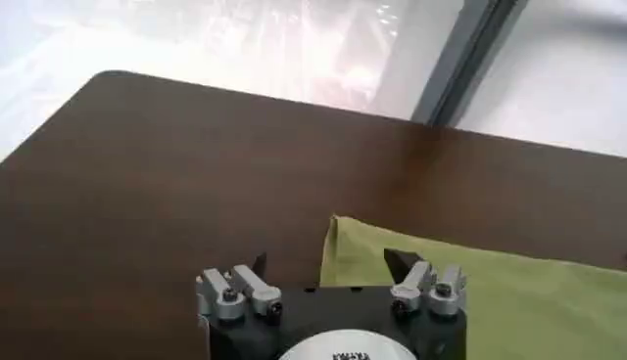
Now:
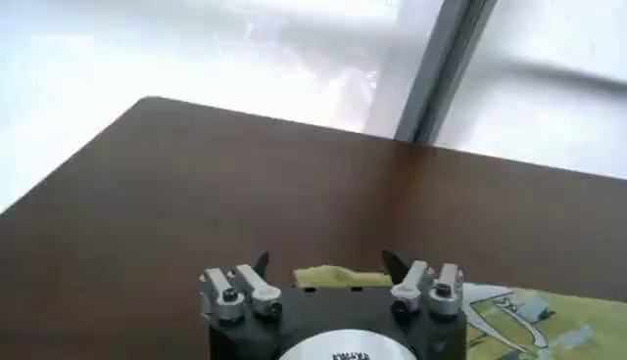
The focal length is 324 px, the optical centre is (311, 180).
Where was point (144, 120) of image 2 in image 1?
[100, 110]
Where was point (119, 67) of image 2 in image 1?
[76, 25]
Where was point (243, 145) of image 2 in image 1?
[229, 144]
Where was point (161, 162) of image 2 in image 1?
[116, 181]
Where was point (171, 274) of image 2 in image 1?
out of view
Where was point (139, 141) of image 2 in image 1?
[90, 145]
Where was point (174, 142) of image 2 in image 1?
[138, 145]
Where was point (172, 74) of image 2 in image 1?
[145, 35]
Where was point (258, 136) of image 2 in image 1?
[248, 129]
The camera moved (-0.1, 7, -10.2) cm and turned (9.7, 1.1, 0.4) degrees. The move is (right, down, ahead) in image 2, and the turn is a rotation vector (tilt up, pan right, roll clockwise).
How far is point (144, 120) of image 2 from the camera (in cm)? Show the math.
Same point in image 1: (100, 110)
Lens distortion: small
With the camera's turn undone = (100, 110) rotated by (-9.7, -1.1, -0.4) degrees = (95, 167)
Disparity in x = 95 - 144 = -49 px
Pixels from centre = 95 - 311 = -216 px
Depth = (focal length × move right - pixels from centre × move ahead) / disparity = (324 × (-0.1) - (-216) × (-10.2)) / (-49) = (-32.4 - 2203.2) / (-49) = -2235.6 / (-49) = 45.6 cm
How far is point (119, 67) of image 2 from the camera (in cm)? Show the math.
Same point in image 1: (76, 25)
Lens distortion: small
With the camera's turn undone = (76, 25) rotated by (-9.7, -1.1, -0.4) degrees = (81, 88)
Disparity in x = 81 - 119 = -38 px
Pixels from centre = 81 - 311 = -230 px
Depth = (focal length × move right - pixels from centre × move ahead) / disparity = (324 × (-0.1) - (-230) × (-10.2)) / (-38) = (-32.4 - 2346) / (-38) = -2378.4 / (-38) = 62.6 cm
